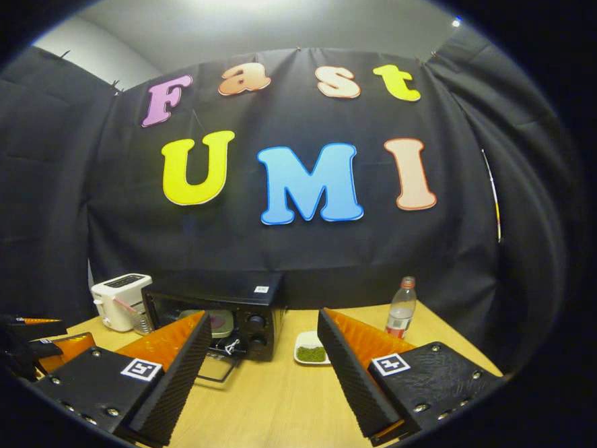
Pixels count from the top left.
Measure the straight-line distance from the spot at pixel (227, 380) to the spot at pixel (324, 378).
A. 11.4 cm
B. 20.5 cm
B
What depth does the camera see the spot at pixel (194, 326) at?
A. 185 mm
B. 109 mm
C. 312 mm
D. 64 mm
B
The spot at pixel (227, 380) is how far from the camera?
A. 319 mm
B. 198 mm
A
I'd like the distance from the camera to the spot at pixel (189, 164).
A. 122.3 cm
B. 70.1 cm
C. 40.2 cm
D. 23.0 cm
B
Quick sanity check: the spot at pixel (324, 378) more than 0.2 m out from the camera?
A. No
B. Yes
B
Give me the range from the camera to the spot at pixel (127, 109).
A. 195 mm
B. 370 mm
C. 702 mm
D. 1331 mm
C
